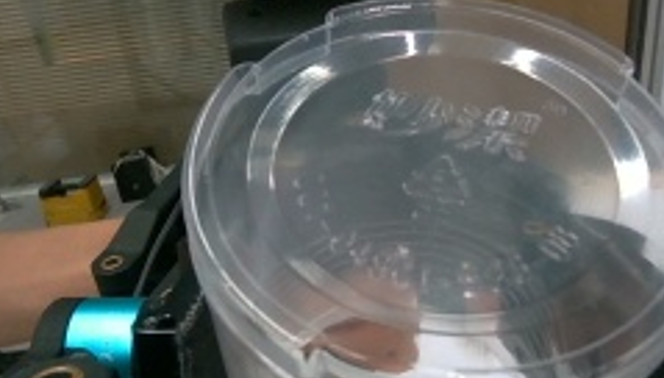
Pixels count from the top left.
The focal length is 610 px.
Question: Find the distance between the spot at x=337, y=351 and the camera.
Answer: It's about 6.7 cm away.

Question: What distance is the spot at x=443, y=218 from the camera at?
Answer: 7.7 cm from the camera.

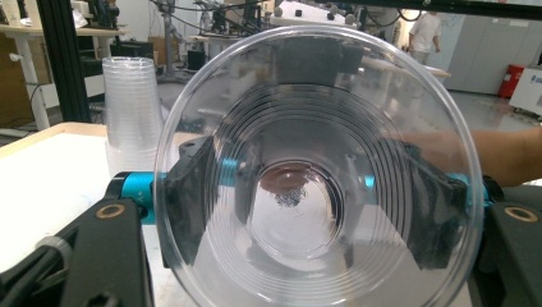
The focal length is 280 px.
Question: Find the distance between the spot at x=473, y=99 and the camera.
Answer: It's about 469.6 cm away.

Question: What distance is the spot at x=469, y=243 from the camera at?
Answer: 7.1 cm from the camera.

